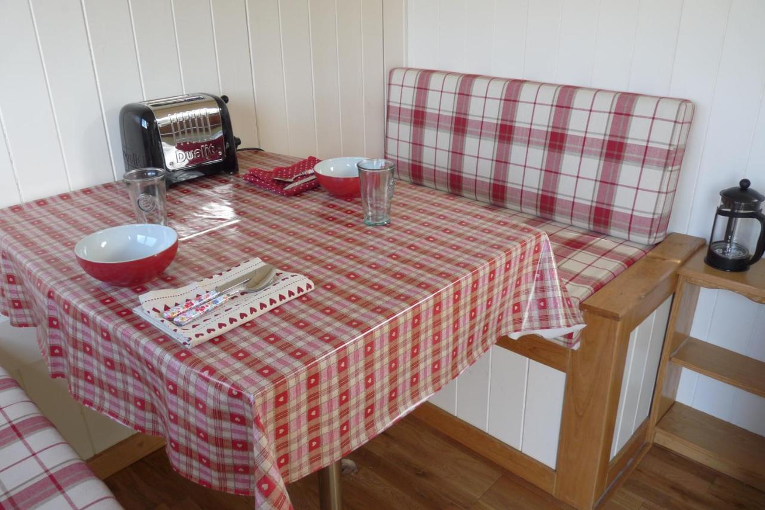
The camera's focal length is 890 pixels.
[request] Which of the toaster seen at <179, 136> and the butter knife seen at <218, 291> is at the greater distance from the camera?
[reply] The toaster
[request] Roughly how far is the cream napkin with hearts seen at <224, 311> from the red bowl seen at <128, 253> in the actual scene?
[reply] 0.28 m
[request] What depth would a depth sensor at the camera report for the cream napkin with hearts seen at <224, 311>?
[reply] 1.39 m
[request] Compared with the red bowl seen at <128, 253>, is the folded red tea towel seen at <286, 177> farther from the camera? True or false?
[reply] True
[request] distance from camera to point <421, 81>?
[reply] 2.50 m
